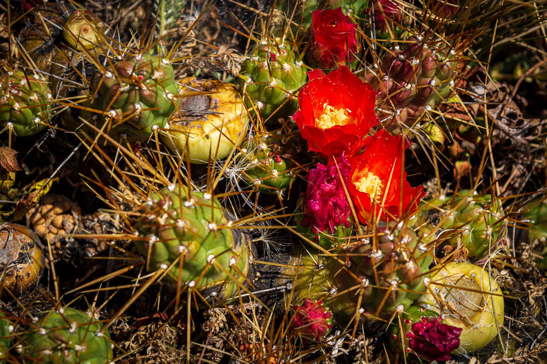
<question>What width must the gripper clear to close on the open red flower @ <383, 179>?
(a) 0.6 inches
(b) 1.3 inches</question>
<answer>b</answer>
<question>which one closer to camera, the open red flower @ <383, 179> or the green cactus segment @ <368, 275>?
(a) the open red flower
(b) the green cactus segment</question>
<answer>b</answer>
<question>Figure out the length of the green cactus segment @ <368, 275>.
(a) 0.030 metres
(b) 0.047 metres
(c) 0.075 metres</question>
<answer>b</answer>
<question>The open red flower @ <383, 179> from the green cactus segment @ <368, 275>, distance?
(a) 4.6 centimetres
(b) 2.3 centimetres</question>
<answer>a</answer>
